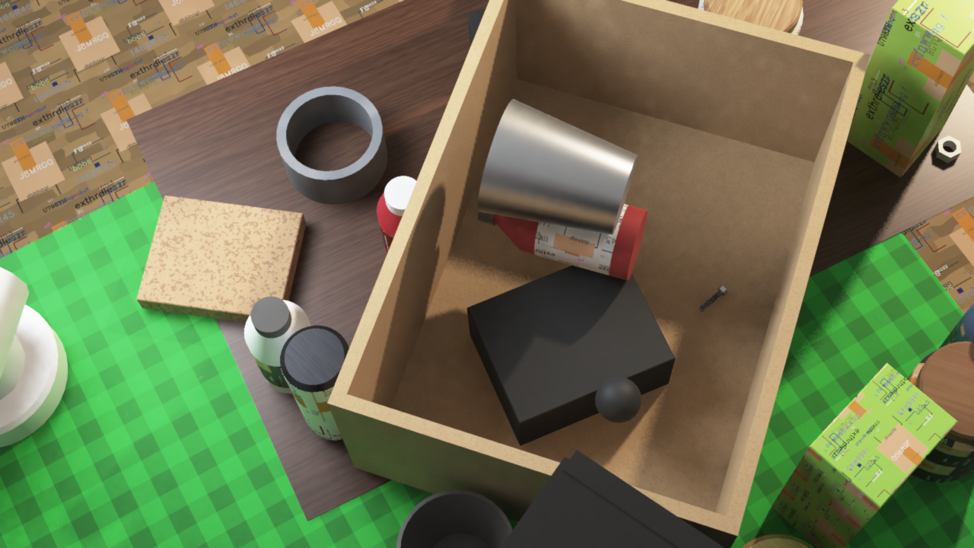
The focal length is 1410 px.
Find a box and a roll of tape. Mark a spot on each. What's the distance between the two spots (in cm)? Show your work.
Box: at (913, 80), depth ≈ 113.2 cm
Roll of tape: at (318, 114), depth ≈ 127.3 cm
Offset across the image ≈ 49.3 cm
Depth offset = 127.3 − 113.2 = 14.1 cm
Distance = √(offset across the image² + depth offset²) = √(49.3² + 14.1²) = 51.3 cm
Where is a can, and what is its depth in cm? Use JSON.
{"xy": [314, 374], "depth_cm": 105.3}
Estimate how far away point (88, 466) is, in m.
1.171
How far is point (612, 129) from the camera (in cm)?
127.6
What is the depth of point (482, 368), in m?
1.190
